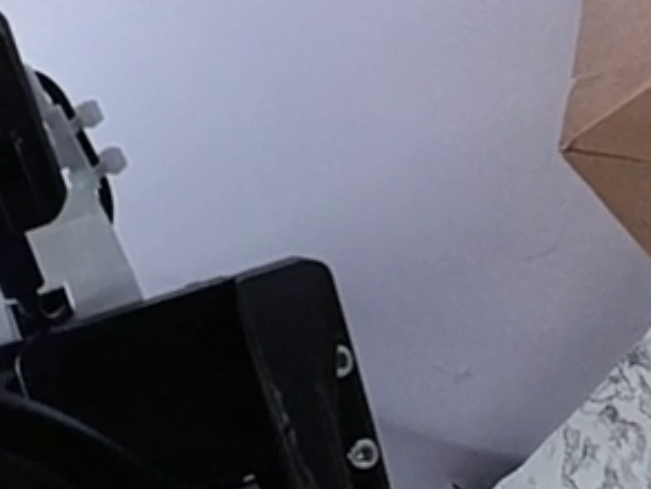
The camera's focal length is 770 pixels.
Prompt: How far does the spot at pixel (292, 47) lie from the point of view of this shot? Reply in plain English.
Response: Measured from the camera, the spot at pixel (292, 47) is 62.0 cm away.

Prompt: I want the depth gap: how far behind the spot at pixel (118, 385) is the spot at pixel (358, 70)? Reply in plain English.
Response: The depth gap between the spot at pixel (118, 385) and the farther spot at pixel (358, 70) is 46.2 cm.

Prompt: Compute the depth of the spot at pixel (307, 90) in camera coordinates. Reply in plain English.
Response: The z-distance from the camera to the spot at pixel (307, 90) is 63.1 cm.

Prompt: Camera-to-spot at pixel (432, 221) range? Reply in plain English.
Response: From where the picture was taken, the spot at pixel (432, 221) is about 66.7 cm away.

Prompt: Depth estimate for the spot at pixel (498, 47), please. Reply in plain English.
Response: The distance between the lens and the spot at pixel (498, 47) is 61.9 cm.

